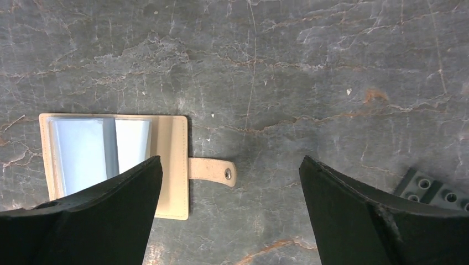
the card holder at (185, 168) lateral offset from jaws	45 mm to the left
the card holder at (185, 168) distance along gripper axis	38 mm
